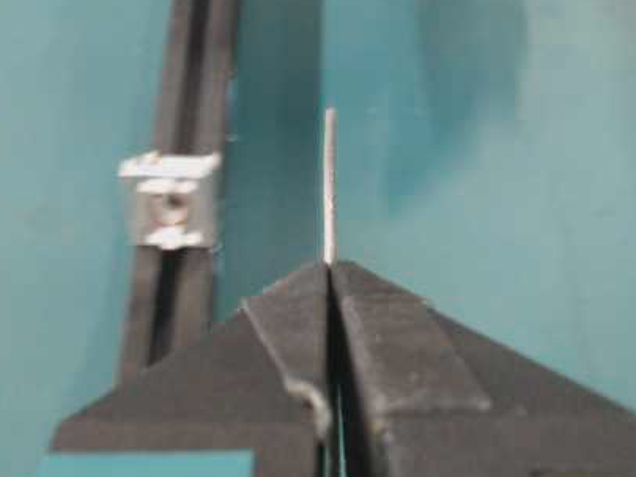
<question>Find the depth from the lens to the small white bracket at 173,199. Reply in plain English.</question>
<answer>That's 23.9 centimeters.</answer>
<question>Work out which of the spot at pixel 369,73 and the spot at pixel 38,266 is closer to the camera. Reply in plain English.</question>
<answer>Pretty sure it's the spot at pixel 38,266.</answer>
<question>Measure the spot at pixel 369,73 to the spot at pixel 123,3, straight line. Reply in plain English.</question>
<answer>Roughly 9.0 centimeters.</answer>
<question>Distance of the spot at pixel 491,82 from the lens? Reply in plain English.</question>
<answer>That's 34.7 centimeters.</answer>
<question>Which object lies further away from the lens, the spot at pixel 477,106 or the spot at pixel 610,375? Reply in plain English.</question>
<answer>The spot at pixel 477,106, it's more distant.</answer>
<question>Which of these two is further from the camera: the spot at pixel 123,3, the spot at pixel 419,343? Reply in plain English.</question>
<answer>It's the spot at pixel 123,3.</answer>
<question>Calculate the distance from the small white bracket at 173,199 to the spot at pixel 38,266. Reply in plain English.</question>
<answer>~7.1 centimeters</answer>
